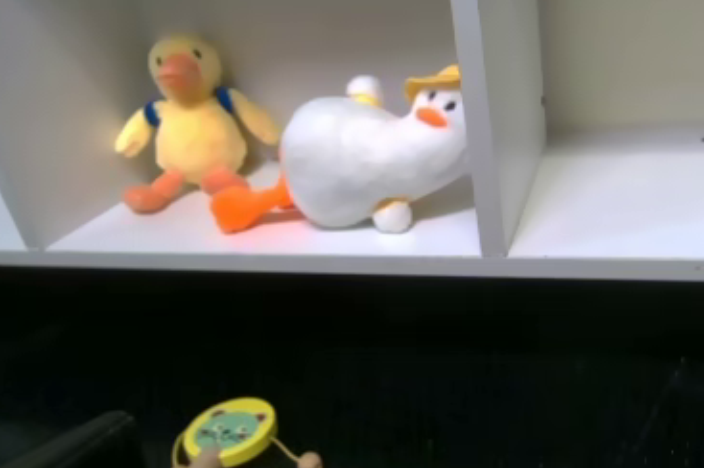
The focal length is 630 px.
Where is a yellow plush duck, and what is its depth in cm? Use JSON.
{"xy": [185, 121], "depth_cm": 45.6}
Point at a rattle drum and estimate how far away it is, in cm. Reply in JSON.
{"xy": [223, 444], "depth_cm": 33.8}
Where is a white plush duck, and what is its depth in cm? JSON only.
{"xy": [367, 160], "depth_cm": 34.8}
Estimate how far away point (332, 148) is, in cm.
35.1
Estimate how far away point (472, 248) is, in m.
0.335
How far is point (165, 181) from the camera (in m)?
0.458
